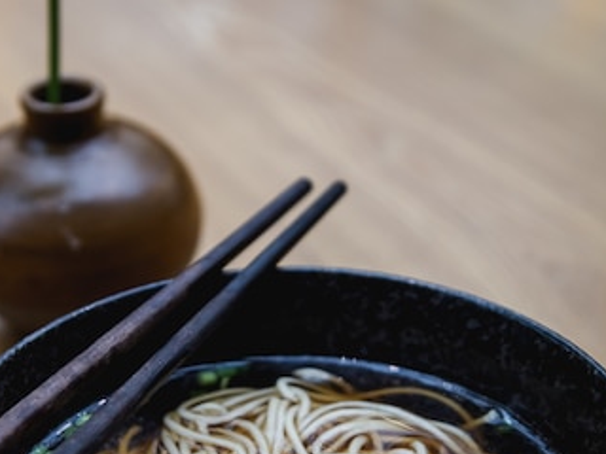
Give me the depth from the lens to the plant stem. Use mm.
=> Looks like 598 millimetres.
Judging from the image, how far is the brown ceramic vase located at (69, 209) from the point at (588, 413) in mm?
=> Straight line: 188 millimetres.
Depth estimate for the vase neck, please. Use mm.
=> The vase neck sits about 608 millimetres away.
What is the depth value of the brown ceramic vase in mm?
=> 605 millimetres or so.
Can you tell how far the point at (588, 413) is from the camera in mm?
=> That's 506 millimetres.
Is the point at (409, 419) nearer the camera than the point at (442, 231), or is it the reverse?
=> The point at (409, 419) is nearer.
